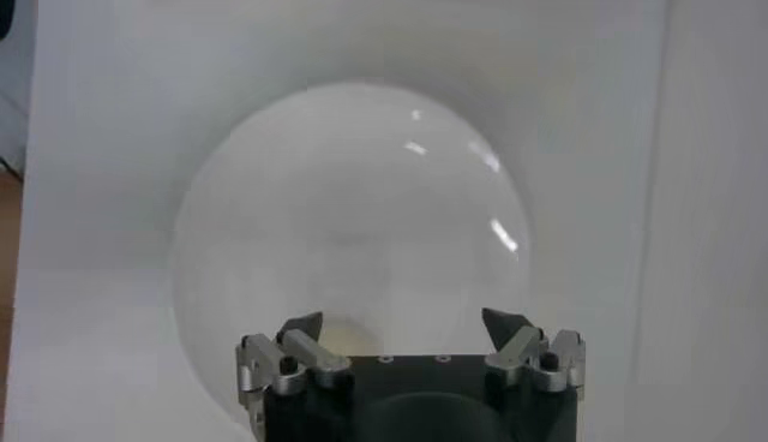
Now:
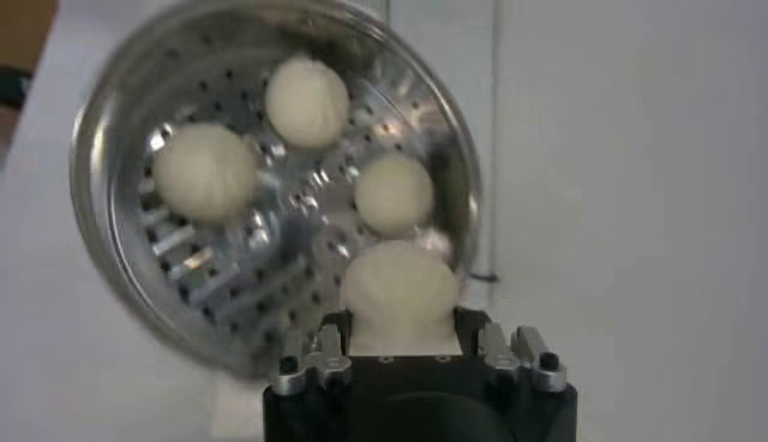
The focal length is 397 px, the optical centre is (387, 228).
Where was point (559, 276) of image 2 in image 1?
out of view
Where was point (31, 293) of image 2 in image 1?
out of view
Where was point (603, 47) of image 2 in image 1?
out of view
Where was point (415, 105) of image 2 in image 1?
out of view
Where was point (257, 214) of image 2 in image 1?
out of view
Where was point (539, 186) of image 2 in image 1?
out of view
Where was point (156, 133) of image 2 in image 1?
out of view
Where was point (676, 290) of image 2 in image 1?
out of view
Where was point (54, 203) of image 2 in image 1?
out of view
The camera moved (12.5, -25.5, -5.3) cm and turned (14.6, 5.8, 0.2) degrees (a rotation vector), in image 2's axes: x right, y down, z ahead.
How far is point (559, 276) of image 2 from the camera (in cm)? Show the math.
In image 1: out of view, so can't triangulate
Estimated depth ~ 58.9 cm
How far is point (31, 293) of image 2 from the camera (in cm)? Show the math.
In image 1: out of view, so can't triangulate
Estimated depth ~ 38.1 cm
